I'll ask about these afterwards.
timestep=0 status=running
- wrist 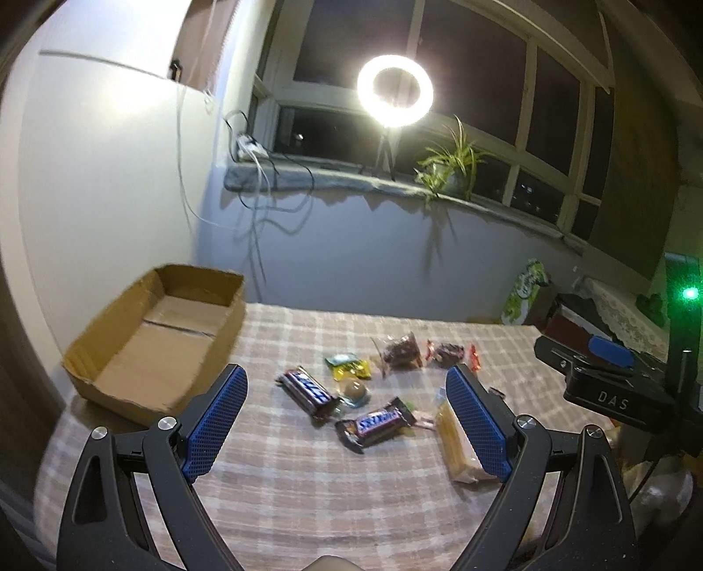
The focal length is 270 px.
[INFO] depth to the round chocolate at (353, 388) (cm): 31.0
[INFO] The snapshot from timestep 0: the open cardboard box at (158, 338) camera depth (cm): 31.3
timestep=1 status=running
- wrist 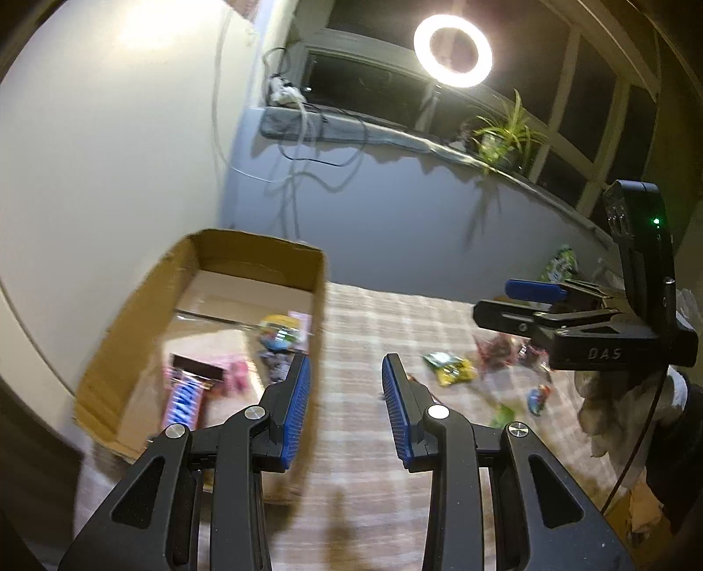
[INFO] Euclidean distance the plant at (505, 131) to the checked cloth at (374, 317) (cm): 73.9
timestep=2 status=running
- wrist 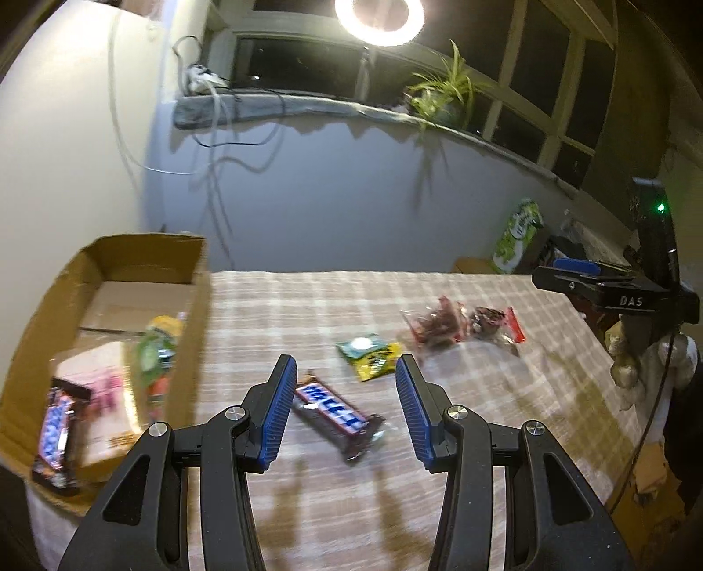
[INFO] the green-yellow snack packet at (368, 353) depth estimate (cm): 24.4
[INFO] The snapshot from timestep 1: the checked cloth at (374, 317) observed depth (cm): 33.2
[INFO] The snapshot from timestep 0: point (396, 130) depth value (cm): 130.6
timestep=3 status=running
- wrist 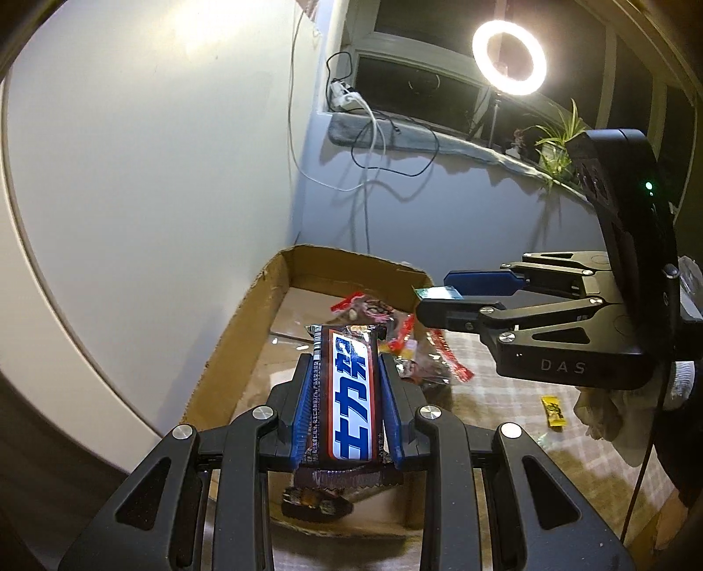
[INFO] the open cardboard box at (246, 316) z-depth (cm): 22.1
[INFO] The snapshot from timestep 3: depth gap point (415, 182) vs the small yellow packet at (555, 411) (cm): 40.0
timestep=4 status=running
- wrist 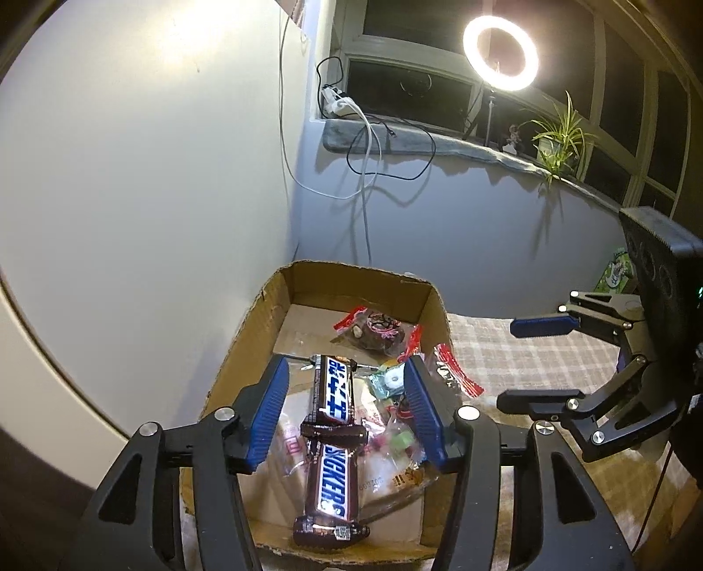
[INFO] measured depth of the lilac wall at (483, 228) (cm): 66.6
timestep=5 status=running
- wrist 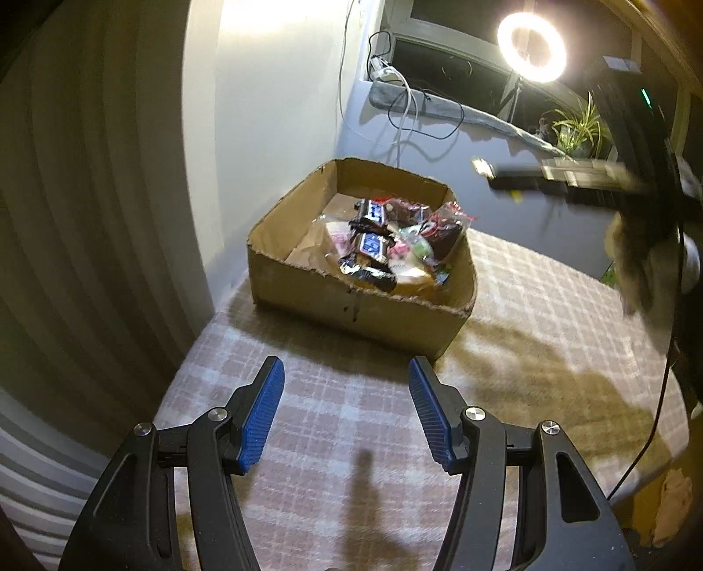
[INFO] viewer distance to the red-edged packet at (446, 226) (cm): 23.3
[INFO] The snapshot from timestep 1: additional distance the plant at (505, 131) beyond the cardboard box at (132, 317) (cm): 43.0
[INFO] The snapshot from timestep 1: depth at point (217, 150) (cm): 42.3
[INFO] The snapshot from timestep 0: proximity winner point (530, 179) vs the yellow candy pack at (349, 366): yellow candy pack at (349, 366)
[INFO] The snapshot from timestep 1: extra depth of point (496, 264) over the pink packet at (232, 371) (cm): 67.5
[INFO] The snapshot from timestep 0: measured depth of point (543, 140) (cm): 135.0
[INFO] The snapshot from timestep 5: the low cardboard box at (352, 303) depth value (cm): 17.3
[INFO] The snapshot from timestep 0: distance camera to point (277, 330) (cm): 39.9
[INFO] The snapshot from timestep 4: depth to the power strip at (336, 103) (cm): 58.8
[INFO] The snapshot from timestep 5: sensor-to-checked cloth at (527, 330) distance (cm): 24.6
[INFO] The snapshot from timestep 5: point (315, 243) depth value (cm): 28.6
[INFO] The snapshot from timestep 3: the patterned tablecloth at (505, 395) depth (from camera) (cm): 24.5
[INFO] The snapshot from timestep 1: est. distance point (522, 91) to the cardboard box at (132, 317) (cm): 195.8
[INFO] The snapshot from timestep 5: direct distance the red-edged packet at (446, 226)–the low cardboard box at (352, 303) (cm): 12.6
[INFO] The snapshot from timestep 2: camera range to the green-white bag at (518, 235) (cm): 83.3
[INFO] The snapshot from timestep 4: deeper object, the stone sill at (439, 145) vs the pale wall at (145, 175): stone sill
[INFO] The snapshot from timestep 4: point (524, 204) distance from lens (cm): 61.2
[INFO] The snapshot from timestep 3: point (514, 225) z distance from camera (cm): 65.9
